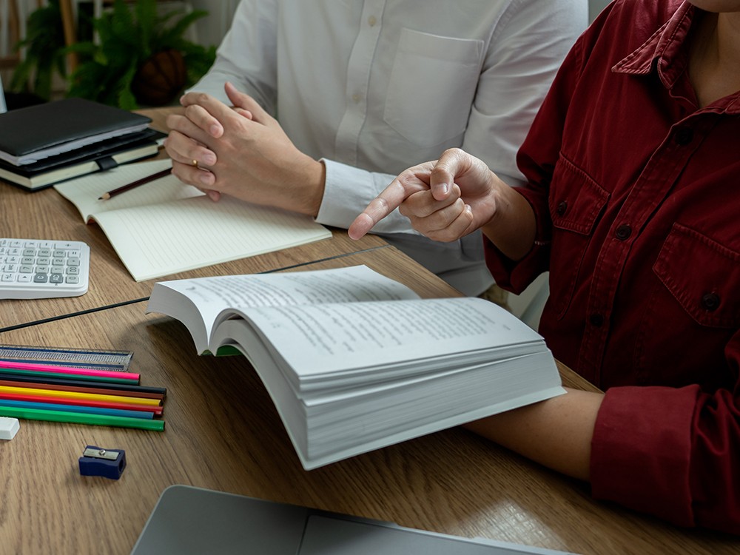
How long is it, the book page seen at x=383, y=333? Around 20.8 cm.
Compare the depth of the book page seen at x=383, y=333 and the black pencil seen at x=135, y=184; which is closer to the camera? The book page.
What is the real-world size of the open book seen at x=362, y=355 at its longest? Around 29.2 cm.
Determine the physical width of the black pencil seen at x=135, y=184. Around 0.7 cm.
Tell me the distance from the viewpoint to the shirt cuff seen at x=645, y=450. Around 71.4 cm.
